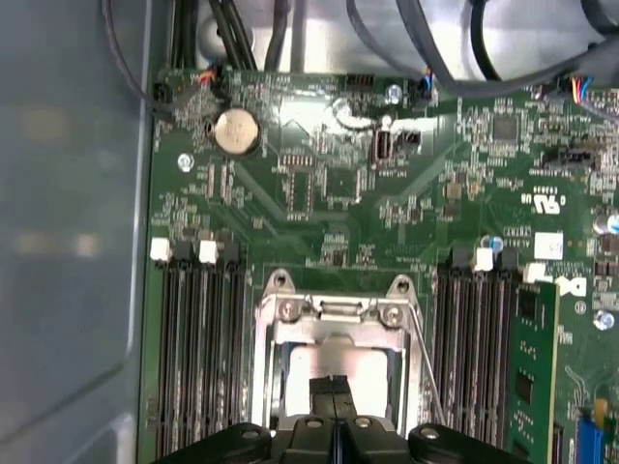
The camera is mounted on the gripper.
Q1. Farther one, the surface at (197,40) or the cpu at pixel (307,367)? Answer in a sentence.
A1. Comparing the surface at (197,40) with the cpu at pixel (307,367), the object at greater depth is the surface at (197,40).

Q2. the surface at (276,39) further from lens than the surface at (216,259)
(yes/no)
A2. Yes.

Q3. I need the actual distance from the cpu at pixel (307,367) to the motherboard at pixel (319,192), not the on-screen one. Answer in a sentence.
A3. A string stretched from the cpu at pixel (307,367) to the motherboard at pixel (319,192) would measure 7.8cm.

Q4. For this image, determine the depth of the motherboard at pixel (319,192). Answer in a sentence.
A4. Relative to the camera, the motherboard at pixel (319,192) sits at a depth of 17.6cm.

